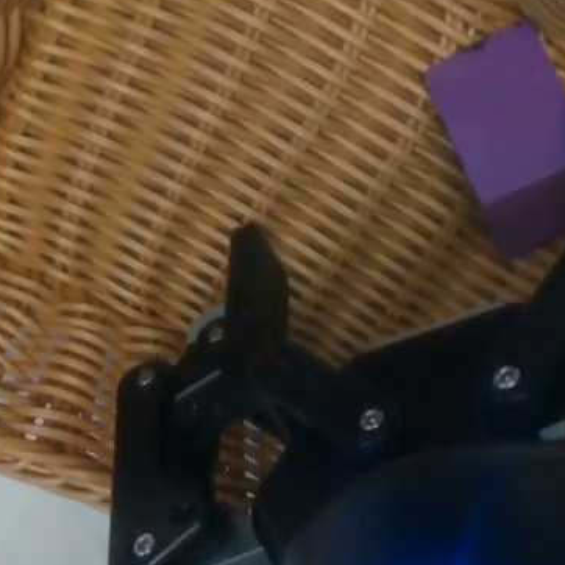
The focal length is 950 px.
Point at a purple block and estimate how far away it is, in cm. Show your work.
Pixel: (518, 131)
Edges: (479, 46), (562, 236)
Apparent size = √((562 − 479)² + (236 − 46)²) = 207 px
Actual size ≈ 5.4 cm
Distance from the camera = focal length × actual size / apparent size = 950 × 5.4 / 207 = 24.8 cm
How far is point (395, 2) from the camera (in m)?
0.247
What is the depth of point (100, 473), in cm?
25.7
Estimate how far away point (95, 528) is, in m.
0.346
